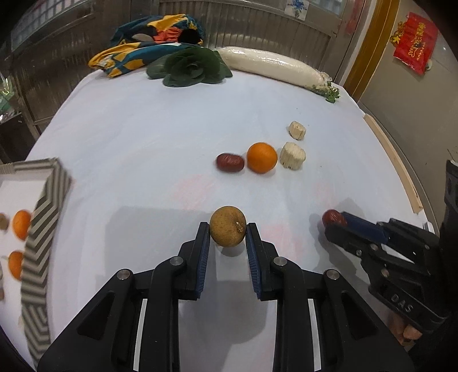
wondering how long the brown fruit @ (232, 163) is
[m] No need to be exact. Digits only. 0.03
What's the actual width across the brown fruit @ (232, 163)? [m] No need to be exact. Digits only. 0.02
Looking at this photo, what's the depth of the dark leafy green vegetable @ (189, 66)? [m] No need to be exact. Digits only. 0.29
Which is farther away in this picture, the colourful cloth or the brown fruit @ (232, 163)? colourful cloth
